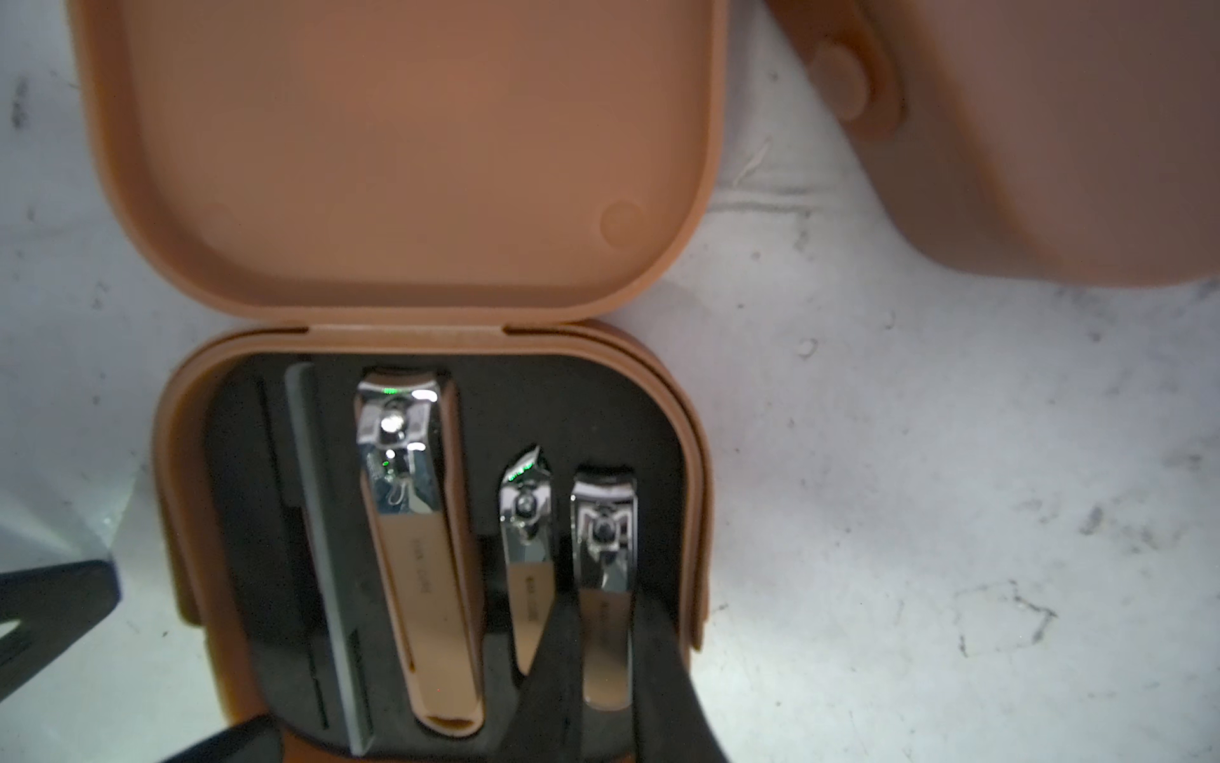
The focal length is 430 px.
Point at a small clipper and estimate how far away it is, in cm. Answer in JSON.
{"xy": [603, 491], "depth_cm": 8.5}
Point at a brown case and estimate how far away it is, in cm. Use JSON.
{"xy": [421, 178], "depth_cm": 7.9}
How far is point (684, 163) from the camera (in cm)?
7.4
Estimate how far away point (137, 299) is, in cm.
9.6
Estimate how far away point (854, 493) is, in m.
0.099
